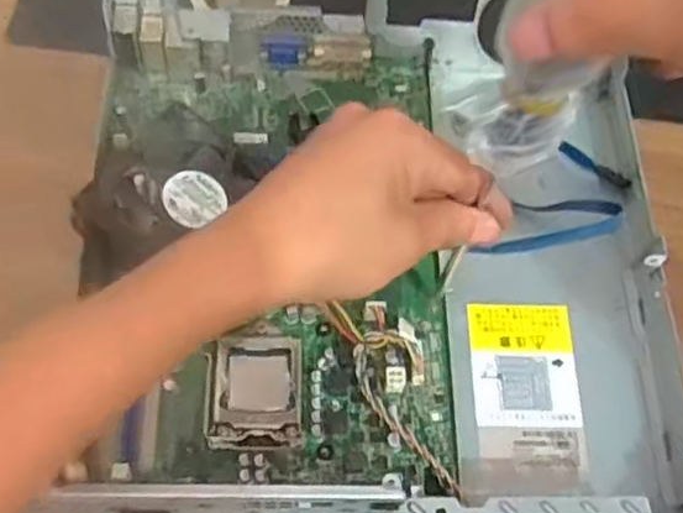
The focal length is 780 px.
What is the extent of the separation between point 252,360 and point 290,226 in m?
0.14

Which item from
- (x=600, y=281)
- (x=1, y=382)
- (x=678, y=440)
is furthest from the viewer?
(x=600, y=281)

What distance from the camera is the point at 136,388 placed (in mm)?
276

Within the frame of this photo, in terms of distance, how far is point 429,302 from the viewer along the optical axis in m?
0.44

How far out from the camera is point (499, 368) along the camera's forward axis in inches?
17.14

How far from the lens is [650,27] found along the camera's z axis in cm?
21.5

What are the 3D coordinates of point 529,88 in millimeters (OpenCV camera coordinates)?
(64, -56, 277)

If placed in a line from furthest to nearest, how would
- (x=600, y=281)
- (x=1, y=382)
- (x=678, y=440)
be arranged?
(x=600, y=281) → (x=678, y=440) → (x=1, y=382)

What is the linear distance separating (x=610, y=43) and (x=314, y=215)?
4.59 inches

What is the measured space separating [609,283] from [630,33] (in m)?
0.27

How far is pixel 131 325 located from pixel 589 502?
23.2 centimetres

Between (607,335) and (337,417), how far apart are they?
0.538ft

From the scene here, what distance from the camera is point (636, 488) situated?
1.330 feet

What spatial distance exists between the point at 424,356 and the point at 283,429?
88mm

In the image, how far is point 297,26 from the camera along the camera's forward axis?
51.6 centimetres

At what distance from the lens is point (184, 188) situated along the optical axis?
1.356 feet

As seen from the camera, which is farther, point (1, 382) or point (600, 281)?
point (600, 281)

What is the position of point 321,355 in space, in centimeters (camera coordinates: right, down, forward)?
(-1.1, 5.5, 42.0)

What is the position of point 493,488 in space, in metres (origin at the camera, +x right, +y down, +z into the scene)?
(0.079, 0.122, 0.397)

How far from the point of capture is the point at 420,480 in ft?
1.28

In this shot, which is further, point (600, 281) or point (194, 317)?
point (600, 281)

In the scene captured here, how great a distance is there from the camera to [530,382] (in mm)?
432
